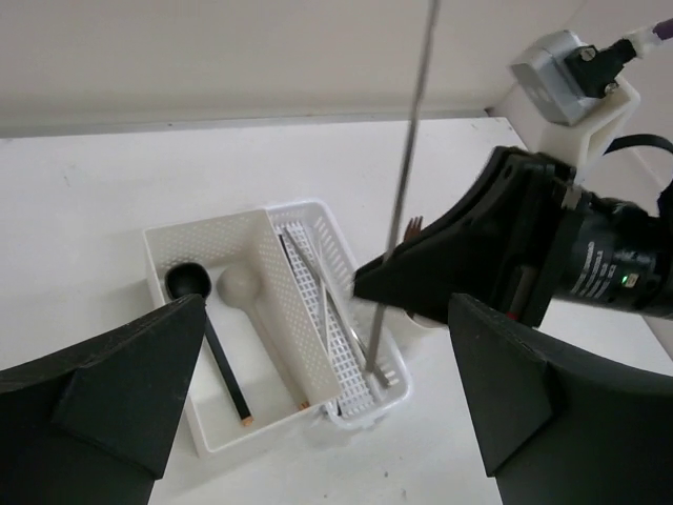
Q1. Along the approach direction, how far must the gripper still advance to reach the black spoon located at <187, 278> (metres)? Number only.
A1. 0.175

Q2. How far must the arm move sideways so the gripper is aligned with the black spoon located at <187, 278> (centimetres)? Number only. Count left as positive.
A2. 15.3

